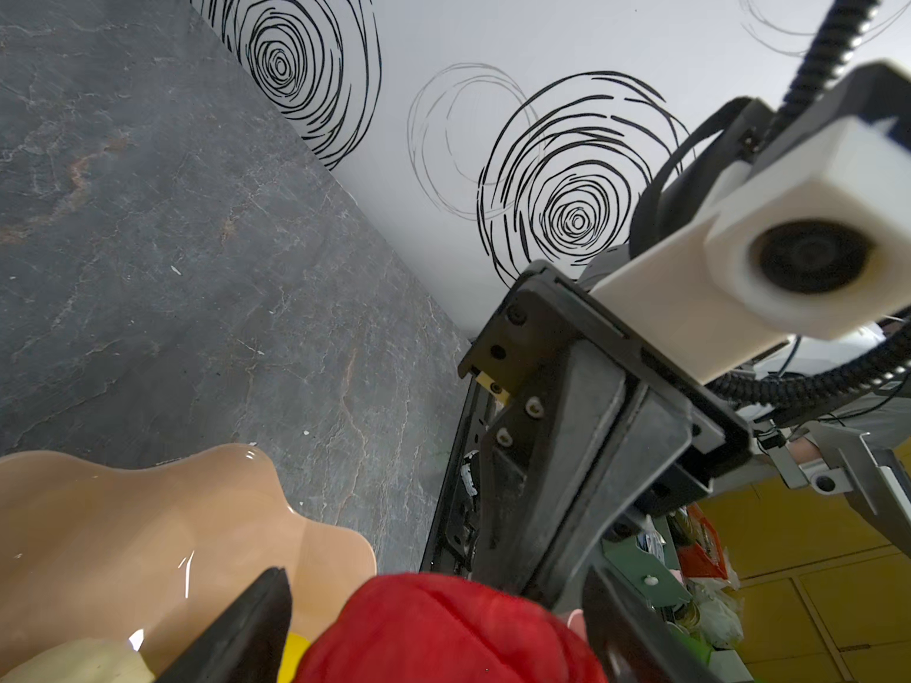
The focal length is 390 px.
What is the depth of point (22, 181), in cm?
27.0
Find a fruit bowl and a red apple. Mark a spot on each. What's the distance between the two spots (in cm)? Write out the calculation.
Fruit bowl: pixel (60, 537), depth ≈ 17.6 cm
Red apple: pixel (446, 642), depth ≈ 7.2 cm
Gap in the image plane ≈ 17.3 cm
Depth gap = 17.6 - 7.2 = 10.4 cm
Total distance = sqrt(gap in the image plane^2 + depth gap^2) = sqrt(17.3^2 + 10.4^2) = 20.2 cm
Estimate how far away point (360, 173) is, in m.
0.65
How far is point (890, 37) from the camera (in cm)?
44.2
